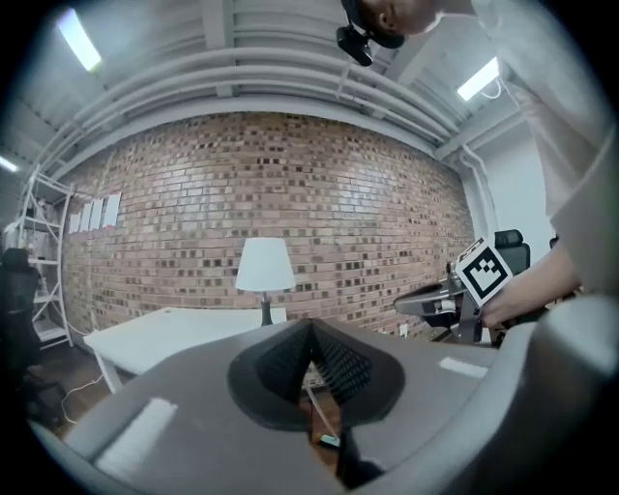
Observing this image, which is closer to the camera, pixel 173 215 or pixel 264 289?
pixel 264 289

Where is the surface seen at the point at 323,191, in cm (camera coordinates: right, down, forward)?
(11.6, -40.2, 103.3)

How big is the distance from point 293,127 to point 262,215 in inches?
34.28

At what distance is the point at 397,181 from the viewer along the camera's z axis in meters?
1.235

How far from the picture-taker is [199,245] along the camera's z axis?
0.804 meters

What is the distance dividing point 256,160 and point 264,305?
99.6 centimetres

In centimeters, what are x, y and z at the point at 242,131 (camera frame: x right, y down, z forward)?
(-54.0, -94.3, 95.5)

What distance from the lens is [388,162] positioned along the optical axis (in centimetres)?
124.2

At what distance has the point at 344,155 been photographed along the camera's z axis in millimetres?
1128

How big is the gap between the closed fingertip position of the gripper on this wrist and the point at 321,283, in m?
0.862

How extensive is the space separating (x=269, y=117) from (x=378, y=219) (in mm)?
1322

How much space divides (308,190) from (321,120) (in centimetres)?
83.9

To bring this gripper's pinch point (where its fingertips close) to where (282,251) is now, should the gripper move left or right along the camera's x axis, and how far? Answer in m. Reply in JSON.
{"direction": "left", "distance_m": 0.096}

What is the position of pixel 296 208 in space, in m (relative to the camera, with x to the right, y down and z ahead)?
(-0.078, -0.258, 0.971)

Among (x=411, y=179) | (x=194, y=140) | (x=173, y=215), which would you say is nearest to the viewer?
(x=173, y=215)

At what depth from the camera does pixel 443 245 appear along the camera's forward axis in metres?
1.300

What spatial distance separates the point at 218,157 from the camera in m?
0.890

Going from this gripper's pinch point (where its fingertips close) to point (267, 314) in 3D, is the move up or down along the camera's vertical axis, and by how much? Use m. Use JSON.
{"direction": "down", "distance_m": 0.199}

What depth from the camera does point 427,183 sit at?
137.1 cm

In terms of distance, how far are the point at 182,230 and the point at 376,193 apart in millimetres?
1510

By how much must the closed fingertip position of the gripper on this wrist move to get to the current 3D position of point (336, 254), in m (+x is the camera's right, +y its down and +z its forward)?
(0.188, 0.007, 0.883)

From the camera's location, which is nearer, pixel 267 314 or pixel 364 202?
pixel 267 314

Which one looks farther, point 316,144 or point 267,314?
point 316,144

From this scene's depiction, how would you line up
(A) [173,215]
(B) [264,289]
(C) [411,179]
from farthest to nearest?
(C) [411,179] > (A) [173,215] > (B) [264,289]

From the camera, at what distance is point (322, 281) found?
3.112 feet

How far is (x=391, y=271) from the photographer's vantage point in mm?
1082

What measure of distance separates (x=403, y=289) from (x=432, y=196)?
118.9cm
